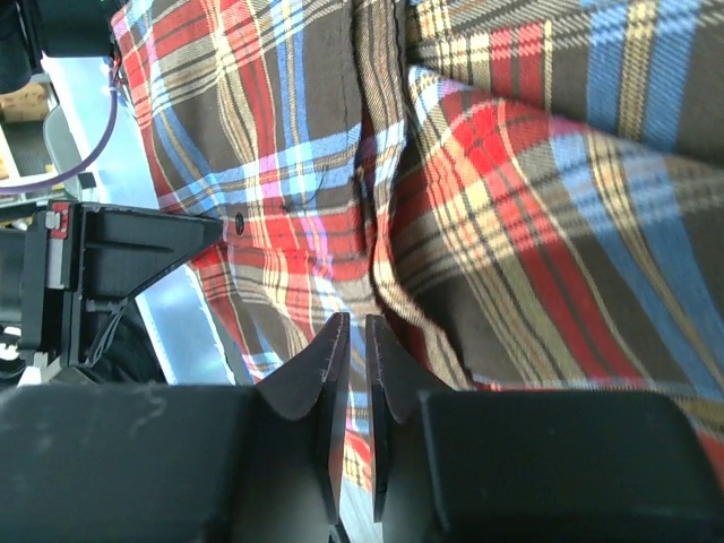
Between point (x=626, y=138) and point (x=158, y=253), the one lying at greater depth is point (x=158, y=253).
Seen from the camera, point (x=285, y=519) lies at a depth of 61 mm.
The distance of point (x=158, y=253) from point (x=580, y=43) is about 261 mm.
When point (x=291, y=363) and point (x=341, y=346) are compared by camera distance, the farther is point (x=341, y=346).
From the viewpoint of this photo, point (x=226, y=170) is 256 mm away.
